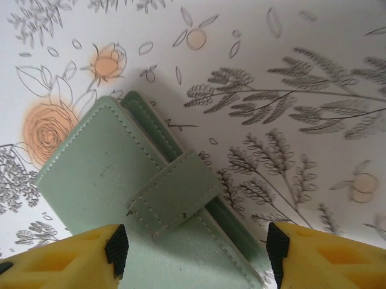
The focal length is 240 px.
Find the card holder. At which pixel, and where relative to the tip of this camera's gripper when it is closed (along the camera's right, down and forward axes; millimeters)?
(108, 174), offset (-40, -22, 14)

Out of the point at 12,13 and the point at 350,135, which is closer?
the point at 350,135

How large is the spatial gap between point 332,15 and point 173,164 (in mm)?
91

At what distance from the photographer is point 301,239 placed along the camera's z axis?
73 mm

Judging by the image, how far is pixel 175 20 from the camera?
4.38 inches

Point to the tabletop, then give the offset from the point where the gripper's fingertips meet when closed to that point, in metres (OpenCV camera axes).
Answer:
(314, 54), offset (0.050, -0.074, 0.007)

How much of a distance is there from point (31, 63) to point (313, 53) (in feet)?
0.482

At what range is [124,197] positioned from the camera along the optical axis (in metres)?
0.106

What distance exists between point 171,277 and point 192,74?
94 millimetres

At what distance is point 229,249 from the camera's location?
0.098m

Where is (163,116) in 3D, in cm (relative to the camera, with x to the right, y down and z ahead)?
(-1.6, -1.4, 11.8)

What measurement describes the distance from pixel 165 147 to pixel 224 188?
35 millimetres

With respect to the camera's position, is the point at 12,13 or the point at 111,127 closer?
the point at 111,127

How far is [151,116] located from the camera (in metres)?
0.114

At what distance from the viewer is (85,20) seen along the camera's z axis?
12.1 cm

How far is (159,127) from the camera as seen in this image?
0.371ft

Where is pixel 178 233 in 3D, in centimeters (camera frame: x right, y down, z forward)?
(-0.7, 3.8, 10.2)

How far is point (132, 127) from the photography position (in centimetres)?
10.3
